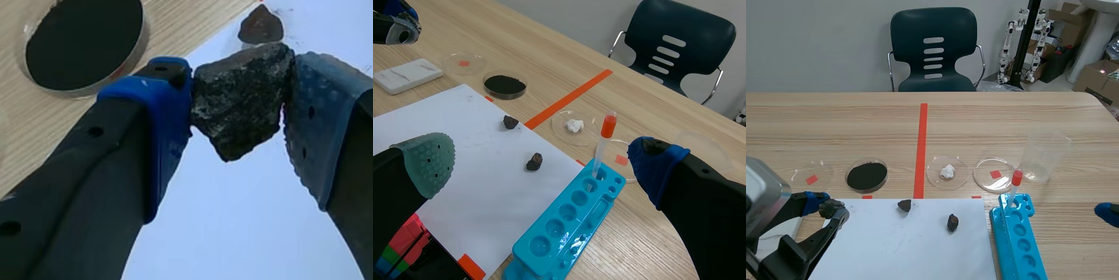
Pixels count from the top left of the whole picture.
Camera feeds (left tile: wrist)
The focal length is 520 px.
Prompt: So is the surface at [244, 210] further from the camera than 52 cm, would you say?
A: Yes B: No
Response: B

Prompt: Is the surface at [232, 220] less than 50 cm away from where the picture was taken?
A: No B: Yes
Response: B

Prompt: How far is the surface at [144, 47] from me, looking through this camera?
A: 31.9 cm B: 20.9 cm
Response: A

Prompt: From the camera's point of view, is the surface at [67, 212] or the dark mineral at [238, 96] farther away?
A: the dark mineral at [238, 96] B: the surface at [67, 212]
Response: A

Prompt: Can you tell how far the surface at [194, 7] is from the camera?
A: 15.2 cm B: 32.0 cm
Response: B

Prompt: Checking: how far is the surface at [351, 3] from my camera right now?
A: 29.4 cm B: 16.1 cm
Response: A

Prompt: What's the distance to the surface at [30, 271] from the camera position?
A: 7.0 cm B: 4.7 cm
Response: A

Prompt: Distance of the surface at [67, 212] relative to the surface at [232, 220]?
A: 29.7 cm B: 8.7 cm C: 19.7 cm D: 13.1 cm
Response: C

